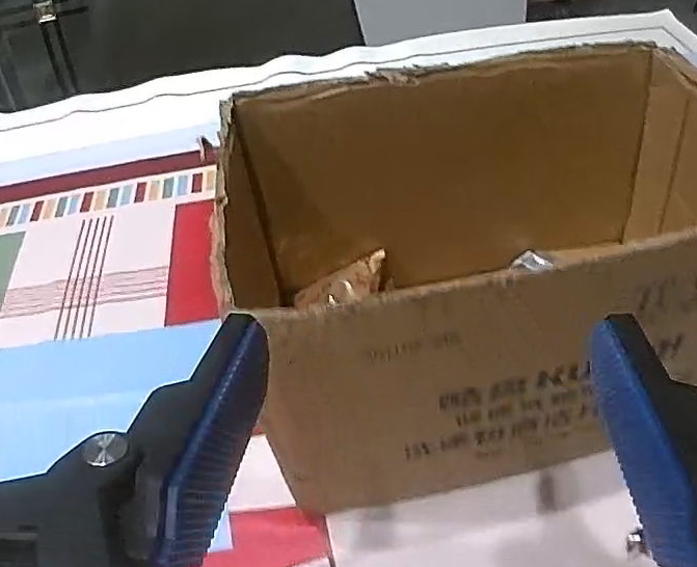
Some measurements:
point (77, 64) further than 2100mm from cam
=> no
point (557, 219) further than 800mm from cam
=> no
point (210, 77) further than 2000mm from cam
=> no
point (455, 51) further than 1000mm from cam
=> no
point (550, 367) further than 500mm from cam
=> no
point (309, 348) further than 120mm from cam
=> yes
